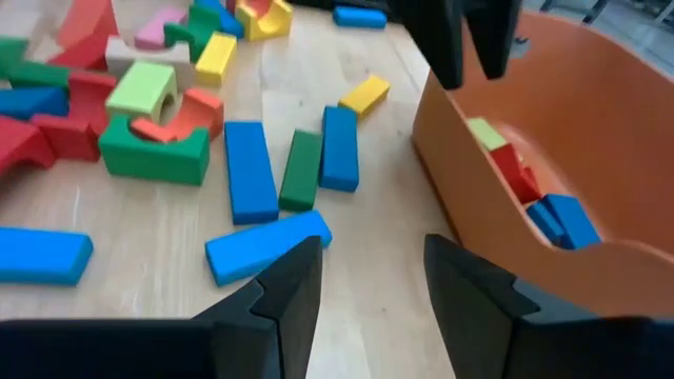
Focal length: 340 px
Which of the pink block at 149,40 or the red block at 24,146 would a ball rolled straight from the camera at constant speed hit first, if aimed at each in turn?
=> the red block
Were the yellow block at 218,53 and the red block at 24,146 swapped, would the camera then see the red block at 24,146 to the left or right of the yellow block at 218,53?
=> right
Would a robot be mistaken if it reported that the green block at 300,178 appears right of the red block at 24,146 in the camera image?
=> no
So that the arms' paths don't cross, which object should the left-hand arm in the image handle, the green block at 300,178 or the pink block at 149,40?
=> the pink block
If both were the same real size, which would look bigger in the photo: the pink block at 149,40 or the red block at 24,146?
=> the red block
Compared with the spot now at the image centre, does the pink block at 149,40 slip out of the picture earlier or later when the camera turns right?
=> earlier
